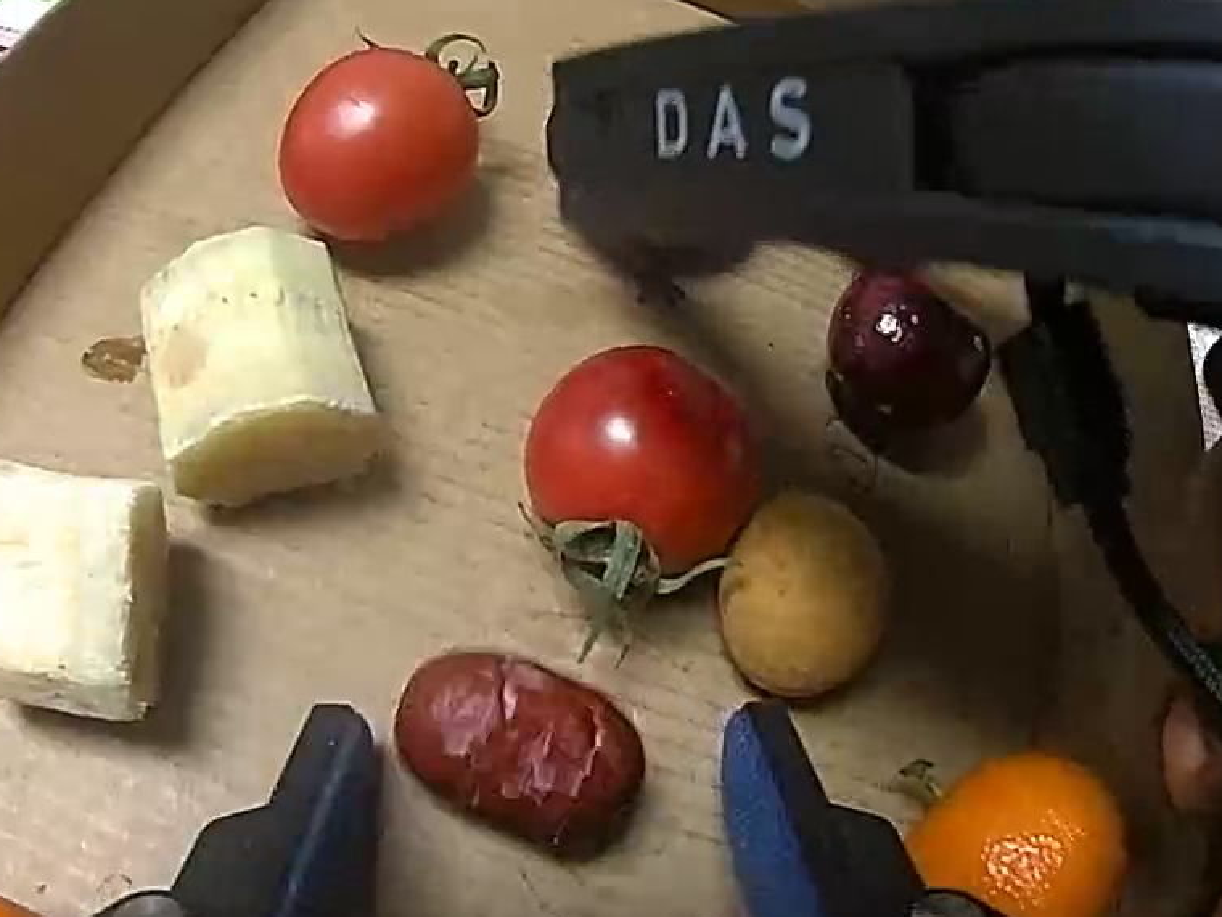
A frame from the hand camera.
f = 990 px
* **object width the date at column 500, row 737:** 2.0 cm
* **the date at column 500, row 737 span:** 3.2 cm
